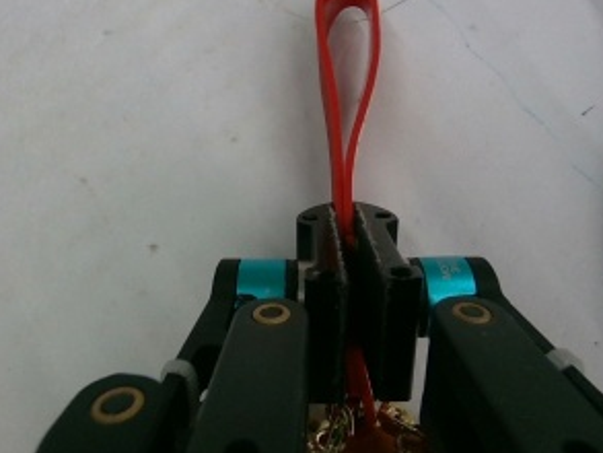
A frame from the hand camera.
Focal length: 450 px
what depth is the point at (344, 433) at
7.9 cm
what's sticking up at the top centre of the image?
a looped red strap
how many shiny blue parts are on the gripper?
two
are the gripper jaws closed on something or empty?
They're closed on a thin red strip.
